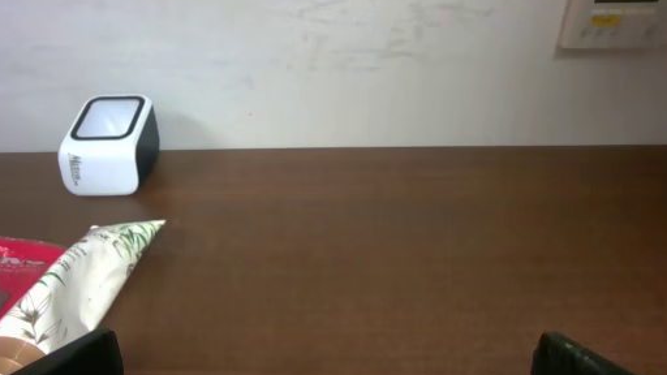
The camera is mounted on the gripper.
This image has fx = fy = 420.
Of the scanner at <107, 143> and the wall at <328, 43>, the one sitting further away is the wall.
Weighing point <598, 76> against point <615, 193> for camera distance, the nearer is point <615, 193>.
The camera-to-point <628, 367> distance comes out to 29 cm.
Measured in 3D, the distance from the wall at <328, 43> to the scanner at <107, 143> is 30 cm.
